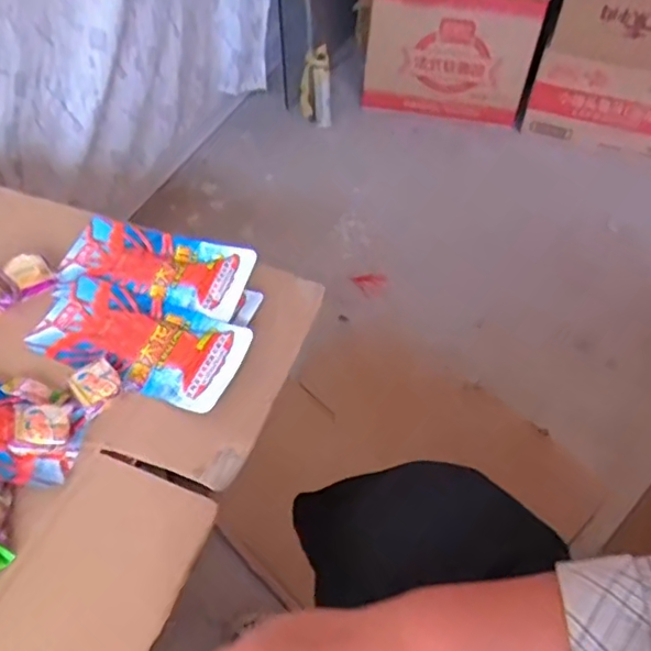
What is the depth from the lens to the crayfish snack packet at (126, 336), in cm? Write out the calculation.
Edge pixels: (46, 312), (235, 374)
Physical size parallel to the image plane ≈ 18.9 cm
Size in pixels = sqrt((235 - 46)^2 + (374 - 312)^2) = 199 px
Focal length ≈ 640 px
Distance = focal length * physical size / size in pixels = 640 * 18.9 / 199 = 60.8 cm
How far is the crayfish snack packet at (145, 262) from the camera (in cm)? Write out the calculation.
Edge pixels: (69, 248), (244, 291)
Physical size parallel to the image plane ≈ 19.0 cm
Size in pixels = sqrt((244 - 69)^2 + (291 - 248)^2) = 180 px
Distance = focal length * physical size / size in pixels = 640 * 19.0 / 180 = 67.6 cm
